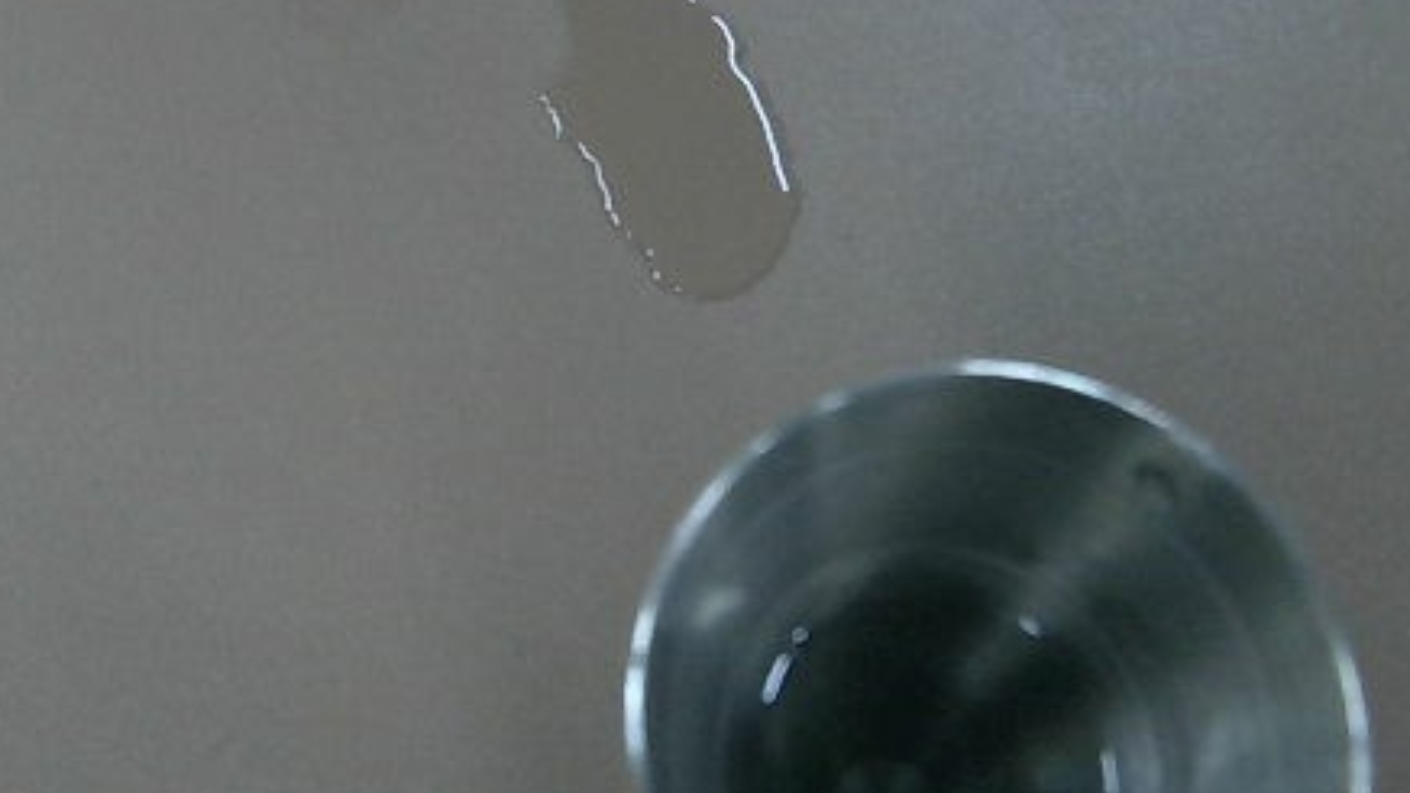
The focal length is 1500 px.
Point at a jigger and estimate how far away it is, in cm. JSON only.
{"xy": [1004, 733], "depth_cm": 12.7}
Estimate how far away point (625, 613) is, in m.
0.21
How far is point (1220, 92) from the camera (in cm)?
25.9
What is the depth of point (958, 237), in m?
0.24
